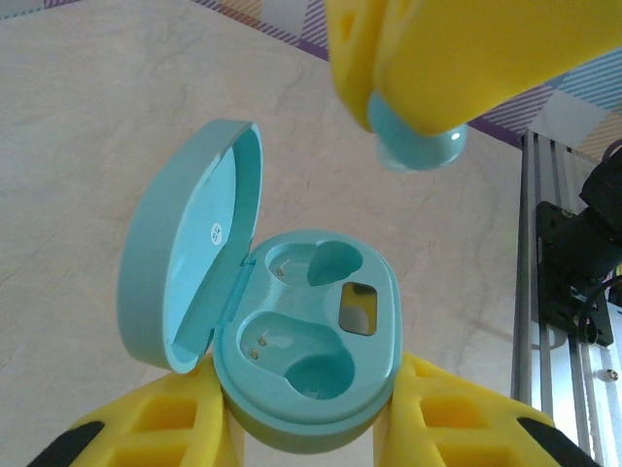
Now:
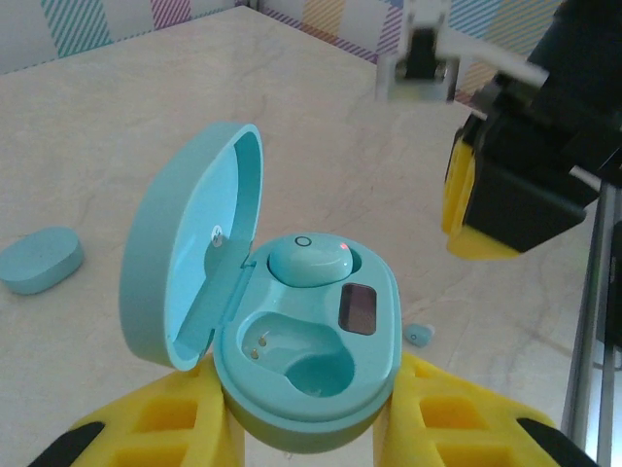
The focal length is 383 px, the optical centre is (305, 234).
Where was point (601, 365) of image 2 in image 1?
[538, 345]
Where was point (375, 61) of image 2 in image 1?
[301, 47]
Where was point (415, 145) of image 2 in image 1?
[348, 135]
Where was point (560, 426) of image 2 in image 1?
hidden
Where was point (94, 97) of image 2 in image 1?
out of view
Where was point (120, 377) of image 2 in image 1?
[25, 441]
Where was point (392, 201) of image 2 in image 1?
[330, 197]
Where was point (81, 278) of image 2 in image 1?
out of view
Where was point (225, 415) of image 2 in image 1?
on the gripper
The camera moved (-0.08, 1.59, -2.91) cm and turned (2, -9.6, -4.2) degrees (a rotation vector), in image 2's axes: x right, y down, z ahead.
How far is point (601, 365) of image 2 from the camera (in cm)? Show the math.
Match in image 1: (538, 345)
Lens distortion: small
With the camera's turn undone = (538, 345) rotated by (-2, 9.6, 4.2) degrees = (630, 397)
Parallax in y = 397 - 365 = 32 px
Pixels from centre = 397 - 234 = 163 px
Depth = (focal length * move down - pixels from centre * move ahead) / parallax = (383 * 1.59 - 163 * (-2.91)) / 32 = (608.97 - (-474.33)) / 32 = 1083.3 / 32 = 33.9 cm
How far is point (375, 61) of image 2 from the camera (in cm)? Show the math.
Match in image 1: (301, 47)
Lens distortion: small
With the camera's turn undone = (301, 47) rotated by (-2, 9.6, 4.2) degrees = (378, 63)
Parallax in x = 378 - 375 = 3 px, too small to triangulate
Depth by eye ≈ 75.7 cm
